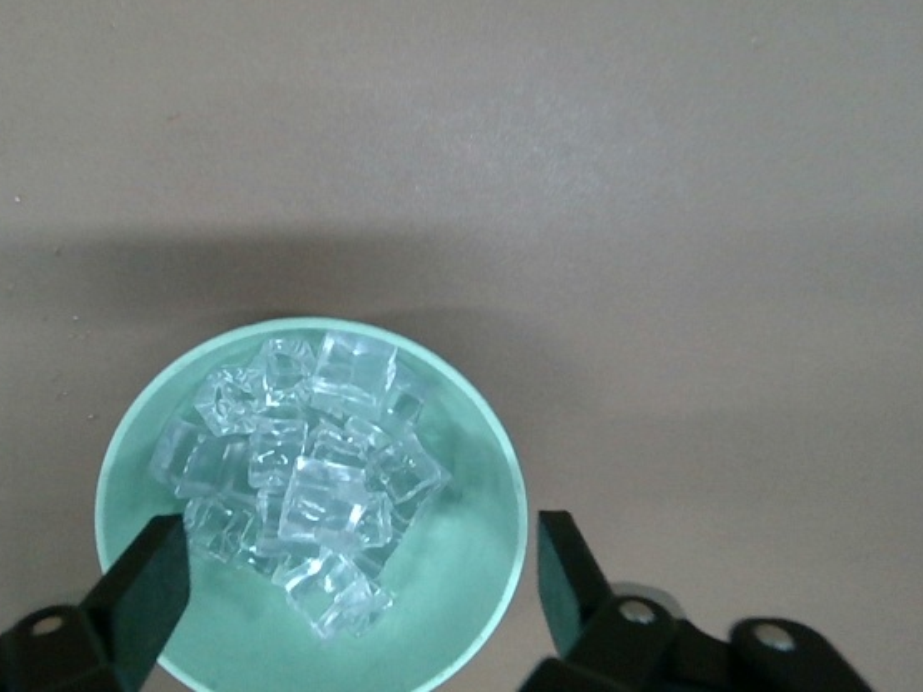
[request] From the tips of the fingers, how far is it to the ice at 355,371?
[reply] 0.063 meters
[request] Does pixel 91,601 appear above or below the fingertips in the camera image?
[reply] below
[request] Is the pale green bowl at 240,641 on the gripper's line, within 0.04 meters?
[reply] no
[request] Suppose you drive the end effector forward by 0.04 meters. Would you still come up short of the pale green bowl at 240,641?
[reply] yes
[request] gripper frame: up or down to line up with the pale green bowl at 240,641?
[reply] down
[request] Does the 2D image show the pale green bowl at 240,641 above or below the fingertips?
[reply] below
